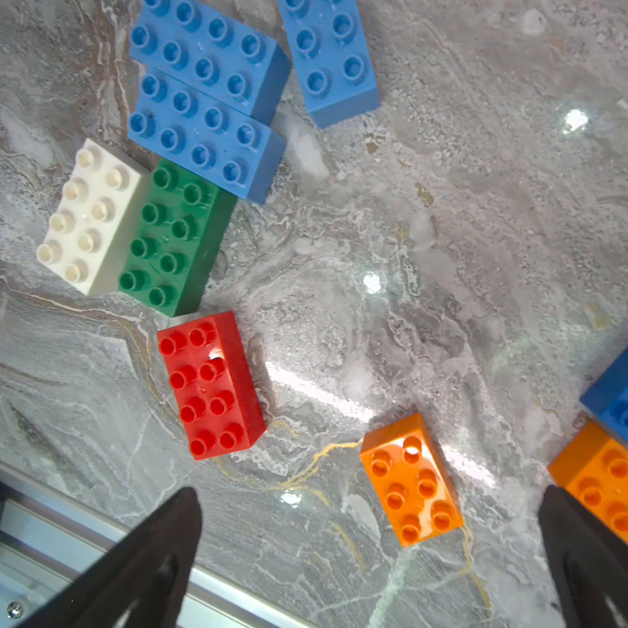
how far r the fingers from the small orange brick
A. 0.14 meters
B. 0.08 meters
B.
